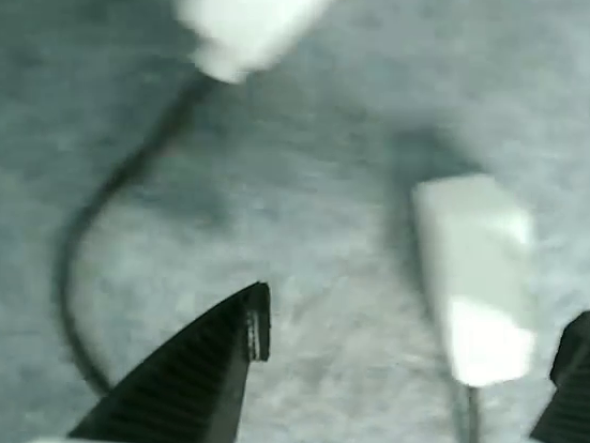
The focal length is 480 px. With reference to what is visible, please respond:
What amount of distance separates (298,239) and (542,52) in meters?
0.08

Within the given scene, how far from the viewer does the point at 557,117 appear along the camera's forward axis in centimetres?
12.1

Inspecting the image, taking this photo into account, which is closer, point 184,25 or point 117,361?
point 184,25

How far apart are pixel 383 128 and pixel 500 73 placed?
0.03 m

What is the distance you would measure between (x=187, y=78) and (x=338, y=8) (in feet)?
0.13

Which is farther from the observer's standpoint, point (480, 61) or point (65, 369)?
point (65, 369)

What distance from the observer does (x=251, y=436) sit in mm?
168

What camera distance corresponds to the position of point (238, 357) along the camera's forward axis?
10.4 cm

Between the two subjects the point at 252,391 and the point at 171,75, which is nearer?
the point at 171,75

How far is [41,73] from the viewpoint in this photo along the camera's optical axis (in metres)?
0.12

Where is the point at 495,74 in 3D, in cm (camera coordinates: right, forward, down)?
(5.0, 11.8, -3.6)

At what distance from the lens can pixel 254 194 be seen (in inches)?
5.17

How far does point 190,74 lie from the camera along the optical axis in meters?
0.12

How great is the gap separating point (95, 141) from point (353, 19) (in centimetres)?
7.2

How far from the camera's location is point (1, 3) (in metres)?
0.11

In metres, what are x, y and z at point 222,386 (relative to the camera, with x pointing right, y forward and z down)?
(-0.014, 0.093, 0.031)

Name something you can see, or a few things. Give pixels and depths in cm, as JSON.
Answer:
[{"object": "white plug", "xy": [260, 0], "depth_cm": 9.4}, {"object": "white socket block", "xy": [477, 274], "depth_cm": 11.5}]

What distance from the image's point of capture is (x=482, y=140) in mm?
124
